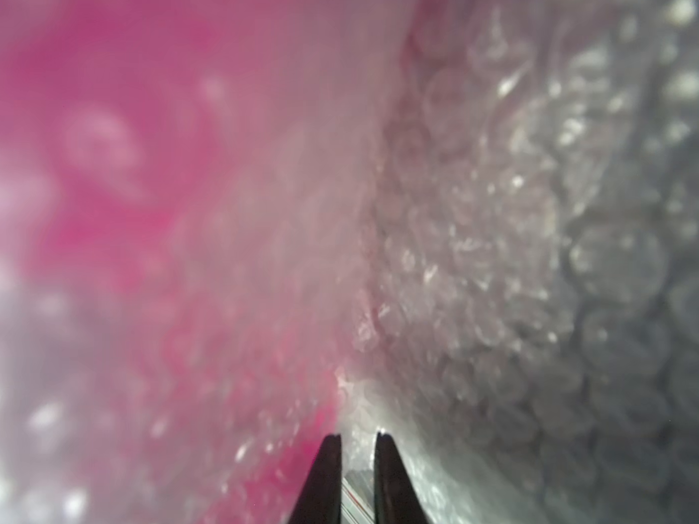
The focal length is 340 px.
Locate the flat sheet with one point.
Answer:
(600, 284)

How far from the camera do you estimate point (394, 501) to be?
0.069m

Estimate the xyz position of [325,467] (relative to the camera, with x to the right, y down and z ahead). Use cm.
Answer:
(-0.5, 4.5, 7.9)

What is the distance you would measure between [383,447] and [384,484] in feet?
0.040

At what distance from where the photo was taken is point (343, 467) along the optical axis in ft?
0.376

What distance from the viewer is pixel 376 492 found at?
0.078 meters

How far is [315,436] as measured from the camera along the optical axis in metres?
0.108

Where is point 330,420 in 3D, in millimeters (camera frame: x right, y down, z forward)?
(-6, 48, 109)

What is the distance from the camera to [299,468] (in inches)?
4.20

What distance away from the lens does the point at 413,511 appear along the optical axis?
0.219ft

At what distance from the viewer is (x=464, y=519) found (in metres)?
0.092

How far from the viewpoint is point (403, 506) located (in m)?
0.068
